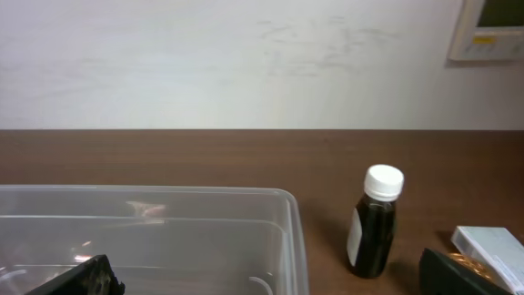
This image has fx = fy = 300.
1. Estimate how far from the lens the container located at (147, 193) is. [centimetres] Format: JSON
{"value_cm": 26.5}
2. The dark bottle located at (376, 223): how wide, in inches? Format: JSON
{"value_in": 1.5}
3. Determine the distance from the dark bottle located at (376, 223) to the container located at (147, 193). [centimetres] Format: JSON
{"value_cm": 20.8}
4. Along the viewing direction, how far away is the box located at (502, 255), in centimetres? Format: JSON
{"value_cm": 28.4}
